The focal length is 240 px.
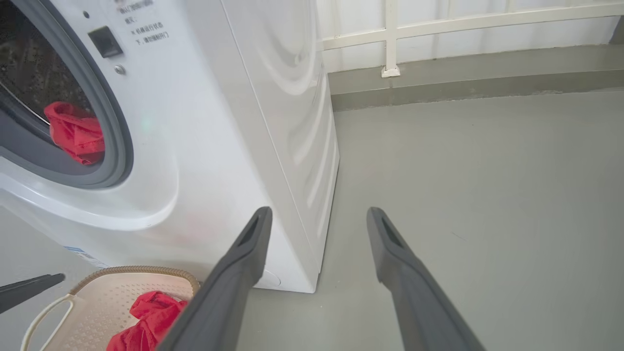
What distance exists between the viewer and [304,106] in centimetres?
38.3

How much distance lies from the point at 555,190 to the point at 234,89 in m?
0.664

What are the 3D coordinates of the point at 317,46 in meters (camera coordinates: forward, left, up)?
(0.477, -0.016, 0.256)

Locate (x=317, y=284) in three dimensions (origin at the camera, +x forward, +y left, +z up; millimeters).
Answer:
(464, -15, -215)

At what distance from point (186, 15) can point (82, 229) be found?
48.1 centimetres

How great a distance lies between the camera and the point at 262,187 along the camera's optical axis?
0.252m

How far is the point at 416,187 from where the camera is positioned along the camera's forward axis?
0.586 m

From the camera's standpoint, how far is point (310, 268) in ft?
1.331

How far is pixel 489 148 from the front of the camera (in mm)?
625

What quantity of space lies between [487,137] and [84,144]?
891 mm

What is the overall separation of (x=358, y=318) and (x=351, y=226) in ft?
0.619

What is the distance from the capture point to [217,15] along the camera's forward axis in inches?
6.98

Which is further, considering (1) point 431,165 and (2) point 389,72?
(2) point 389,72

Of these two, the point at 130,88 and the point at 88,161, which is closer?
the point at 130,88

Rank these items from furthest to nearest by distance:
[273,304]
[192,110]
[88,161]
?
[273,304], [88,161], [192,110]

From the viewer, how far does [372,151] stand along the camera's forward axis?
71.7 centimetres

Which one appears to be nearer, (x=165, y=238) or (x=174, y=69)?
(x=174, y=69)

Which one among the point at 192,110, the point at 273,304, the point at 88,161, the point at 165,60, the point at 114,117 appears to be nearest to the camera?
the point at 165,60

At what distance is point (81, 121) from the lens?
364mm

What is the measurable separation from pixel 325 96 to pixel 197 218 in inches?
14.83

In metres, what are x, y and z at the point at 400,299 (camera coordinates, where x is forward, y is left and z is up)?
(0.069, -0.027, -0.036)

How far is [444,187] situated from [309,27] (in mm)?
458

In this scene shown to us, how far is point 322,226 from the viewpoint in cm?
49.3
